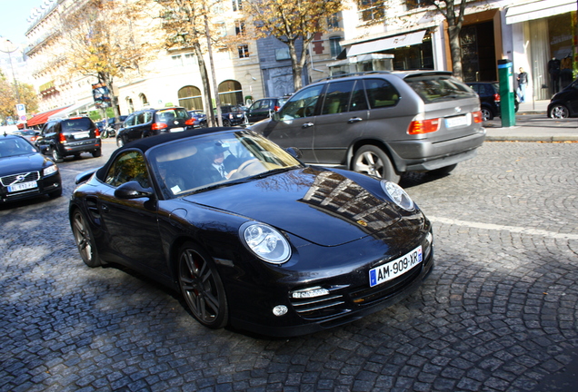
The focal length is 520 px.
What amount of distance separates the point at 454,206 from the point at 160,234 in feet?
12.7

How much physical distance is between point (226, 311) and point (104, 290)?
1960mm

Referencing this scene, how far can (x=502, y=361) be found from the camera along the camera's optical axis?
2.81 meters

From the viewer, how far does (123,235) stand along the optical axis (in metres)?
4.68

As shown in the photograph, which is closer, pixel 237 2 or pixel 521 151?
pixel 521 151

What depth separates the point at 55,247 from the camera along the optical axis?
22.4 ft

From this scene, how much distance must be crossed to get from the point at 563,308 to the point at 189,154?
3.07 metres

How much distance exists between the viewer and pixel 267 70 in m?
48.9

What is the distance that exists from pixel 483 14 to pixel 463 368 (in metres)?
26.3

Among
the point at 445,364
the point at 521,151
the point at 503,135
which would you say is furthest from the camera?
the point at 503,135

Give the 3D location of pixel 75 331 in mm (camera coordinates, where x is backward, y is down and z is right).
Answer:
(-3996, 1046, -1641)

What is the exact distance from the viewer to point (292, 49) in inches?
997

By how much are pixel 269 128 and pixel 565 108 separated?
34.1ft

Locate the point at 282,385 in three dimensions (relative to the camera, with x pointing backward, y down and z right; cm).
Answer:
(-287, 105, -4)

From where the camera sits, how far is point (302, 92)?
898 centimetres

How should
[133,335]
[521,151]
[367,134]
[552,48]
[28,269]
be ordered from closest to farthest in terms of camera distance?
[133,335], [28,269], [367,134], [521,151], [552,48]

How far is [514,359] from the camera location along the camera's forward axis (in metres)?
2.81

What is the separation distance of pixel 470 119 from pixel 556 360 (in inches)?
215

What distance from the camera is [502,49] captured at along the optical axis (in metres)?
25.1

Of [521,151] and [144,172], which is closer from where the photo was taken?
[144,172]

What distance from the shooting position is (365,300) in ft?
10.5

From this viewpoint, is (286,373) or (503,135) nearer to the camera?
(286,373)

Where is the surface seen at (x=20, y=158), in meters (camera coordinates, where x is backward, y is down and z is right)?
(-11.34, -0.82, -5.87)
